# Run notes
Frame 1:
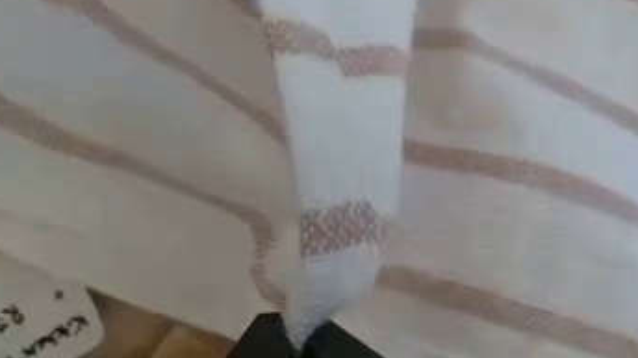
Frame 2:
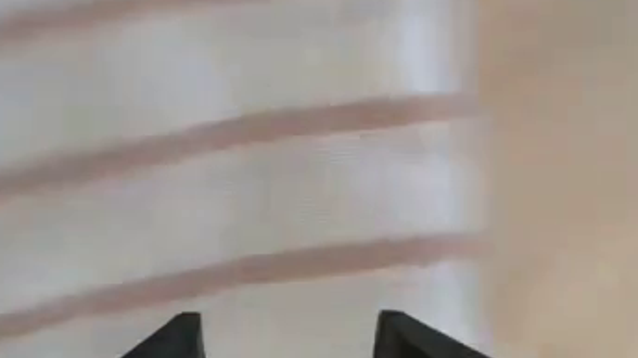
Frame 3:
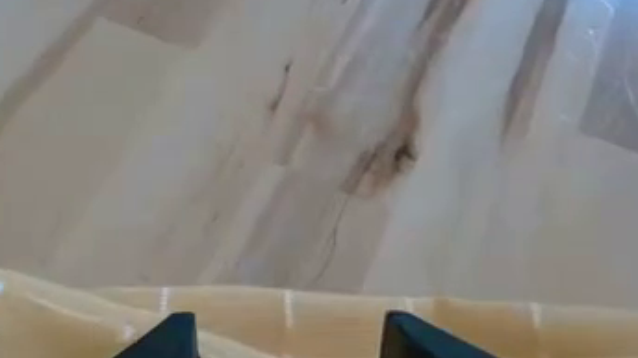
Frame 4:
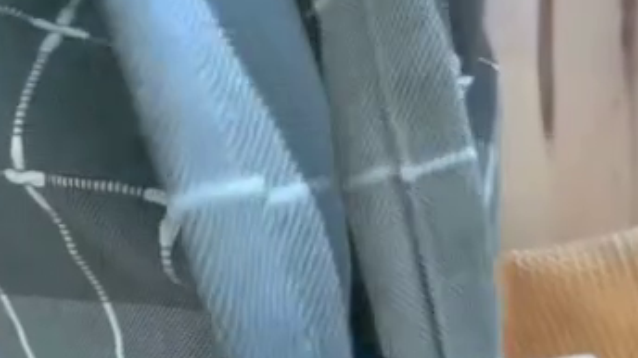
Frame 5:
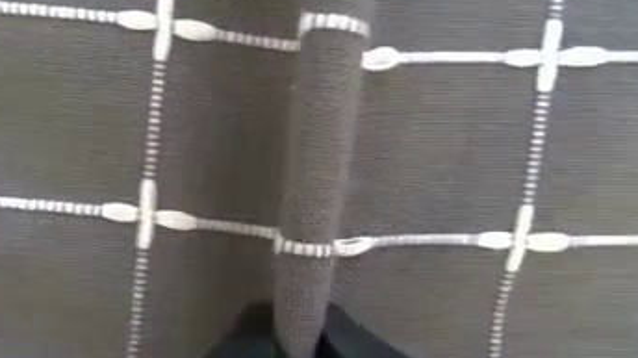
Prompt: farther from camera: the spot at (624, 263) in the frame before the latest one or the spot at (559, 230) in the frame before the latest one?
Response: the spot at (559, 230) in the frame before the latest one

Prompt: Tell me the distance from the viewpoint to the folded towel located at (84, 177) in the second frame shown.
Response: 14cm

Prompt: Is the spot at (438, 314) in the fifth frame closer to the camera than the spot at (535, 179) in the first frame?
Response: yes

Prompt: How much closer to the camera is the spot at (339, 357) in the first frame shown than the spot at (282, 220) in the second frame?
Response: 7cm

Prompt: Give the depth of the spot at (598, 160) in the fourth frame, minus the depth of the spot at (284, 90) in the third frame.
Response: 4cm

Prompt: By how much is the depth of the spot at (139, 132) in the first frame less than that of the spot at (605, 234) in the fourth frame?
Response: 10cm

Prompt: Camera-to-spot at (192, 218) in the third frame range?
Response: 19cm

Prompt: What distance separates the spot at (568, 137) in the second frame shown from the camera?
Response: 17cm

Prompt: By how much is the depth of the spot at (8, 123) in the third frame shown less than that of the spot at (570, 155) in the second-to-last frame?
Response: 6cm

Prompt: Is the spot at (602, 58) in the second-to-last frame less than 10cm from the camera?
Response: no

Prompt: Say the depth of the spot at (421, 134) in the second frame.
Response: 16cm

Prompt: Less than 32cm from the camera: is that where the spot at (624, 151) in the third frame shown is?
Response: yes

